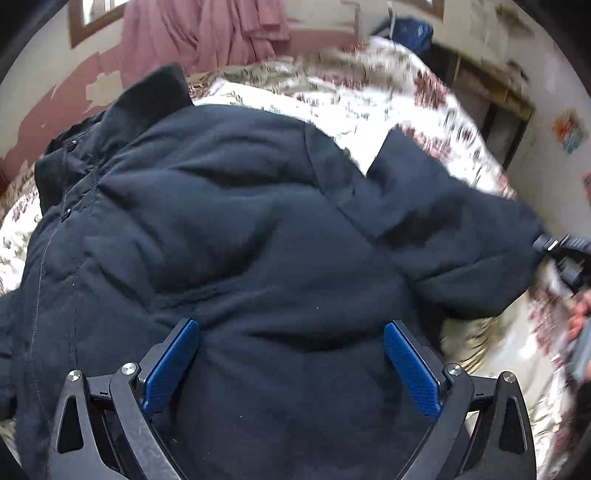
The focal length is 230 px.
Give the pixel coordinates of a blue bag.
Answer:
(410,31)

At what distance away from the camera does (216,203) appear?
0.139 m

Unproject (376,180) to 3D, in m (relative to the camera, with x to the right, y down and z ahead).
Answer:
(0.077, -0.069, 0.188)

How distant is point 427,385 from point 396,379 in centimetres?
4.5

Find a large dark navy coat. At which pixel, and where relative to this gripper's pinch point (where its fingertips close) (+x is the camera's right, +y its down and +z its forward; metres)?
[239,240], offset (-0.029, -0.045, -0.002)

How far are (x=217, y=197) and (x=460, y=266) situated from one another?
0.180m

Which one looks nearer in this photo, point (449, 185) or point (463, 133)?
point (449, 185)

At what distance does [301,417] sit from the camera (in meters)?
0.090

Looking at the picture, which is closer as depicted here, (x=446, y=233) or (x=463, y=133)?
(x=446, y=233)

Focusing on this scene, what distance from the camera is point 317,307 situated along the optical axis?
0.119 meters

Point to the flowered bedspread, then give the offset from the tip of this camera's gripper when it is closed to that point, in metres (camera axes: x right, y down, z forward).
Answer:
(332,100), offset (0.106, -0.434, 0.342)

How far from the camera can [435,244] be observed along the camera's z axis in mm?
145

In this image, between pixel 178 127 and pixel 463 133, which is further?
pixel 463 133

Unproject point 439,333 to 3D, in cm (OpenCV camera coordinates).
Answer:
(10.8, 5.5, 13.4)

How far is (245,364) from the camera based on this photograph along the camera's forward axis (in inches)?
4.06

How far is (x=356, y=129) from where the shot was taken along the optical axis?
1.285 feet

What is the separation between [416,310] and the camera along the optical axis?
0.130m

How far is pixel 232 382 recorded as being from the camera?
97 millimetres

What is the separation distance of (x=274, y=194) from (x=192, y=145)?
0.091 metres

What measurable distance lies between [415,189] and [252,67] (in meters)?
0.691

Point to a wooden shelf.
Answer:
(491, 96)
